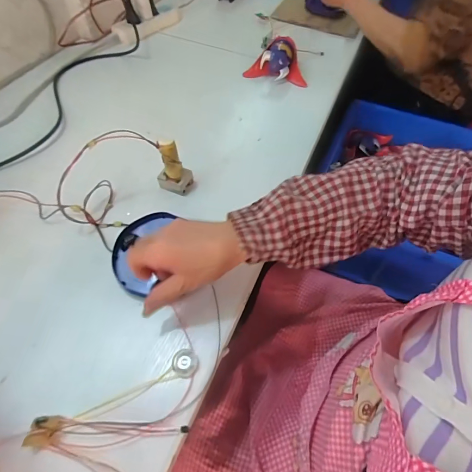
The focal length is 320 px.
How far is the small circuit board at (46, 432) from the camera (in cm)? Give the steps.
Endpoints: (22, 445), (65, 418)
True size ≈ 4.8 cm
Size in pixels = √((65 - 22)² + (445 - 418)²) = 51 px
Distance from the camera = focal length × true size / size in pixels = 320 × 4.8 / 51 = 30.1 cm
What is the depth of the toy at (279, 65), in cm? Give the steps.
Endpoints: (243, 73), (302, 74)
True size ≈ 12.4 cm
Size in pixels = √((302 - 243)² + (74 - 73)²) = 59 px
Distance from the camera = focal length × true size / size in pixels = 320 × 12.4 / 59 = 67.3 cm
